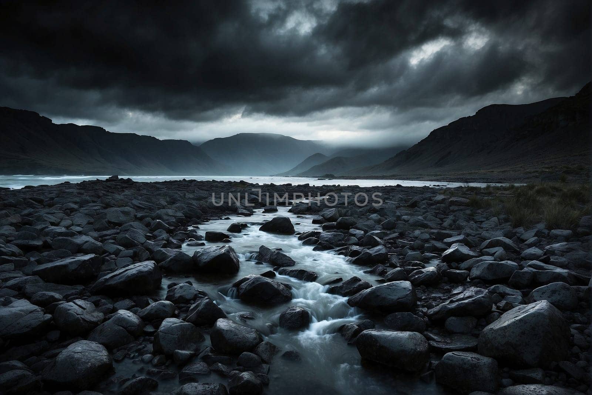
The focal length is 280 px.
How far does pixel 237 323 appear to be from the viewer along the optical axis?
16.0 ft

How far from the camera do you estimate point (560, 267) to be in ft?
19.7

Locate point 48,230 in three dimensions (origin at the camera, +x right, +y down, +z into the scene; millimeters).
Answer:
(-7552, 1005, 8461)

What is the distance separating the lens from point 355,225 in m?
12.5

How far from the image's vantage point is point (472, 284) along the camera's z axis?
6016mm

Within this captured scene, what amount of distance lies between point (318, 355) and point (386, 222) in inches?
332

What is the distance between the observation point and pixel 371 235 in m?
9.70

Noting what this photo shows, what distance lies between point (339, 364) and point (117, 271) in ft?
15.6

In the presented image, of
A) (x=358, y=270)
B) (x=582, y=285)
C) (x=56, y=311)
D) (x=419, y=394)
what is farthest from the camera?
(x=358, y=270)

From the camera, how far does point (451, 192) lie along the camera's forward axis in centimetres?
2244

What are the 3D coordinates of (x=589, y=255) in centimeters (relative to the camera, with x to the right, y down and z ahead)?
(653, 129, 618)

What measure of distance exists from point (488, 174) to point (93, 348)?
90610 millimetres

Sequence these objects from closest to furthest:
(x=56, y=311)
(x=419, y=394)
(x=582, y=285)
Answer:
1. (x=419, y=394)
2. (x=56, y=311)
3. (x=582, y=285)

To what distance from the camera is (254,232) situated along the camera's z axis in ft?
42.0

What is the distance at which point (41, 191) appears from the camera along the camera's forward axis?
2028 centimetres

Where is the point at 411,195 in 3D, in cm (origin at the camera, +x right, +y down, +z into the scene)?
(1106, -21, 2642)

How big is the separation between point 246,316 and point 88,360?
249 cm

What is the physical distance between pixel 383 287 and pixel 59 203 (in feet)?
52.2

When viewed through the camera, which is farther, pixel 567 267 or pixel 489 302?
pixel 567 267

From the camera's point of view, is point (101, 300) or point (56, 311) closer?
point (56, 311)

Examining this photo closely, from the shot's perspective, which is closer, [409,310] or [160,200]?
[409,310]

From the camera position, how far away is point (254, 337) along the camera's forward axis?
14.3ft

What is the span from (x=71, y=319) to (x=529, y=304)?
6.70 metres
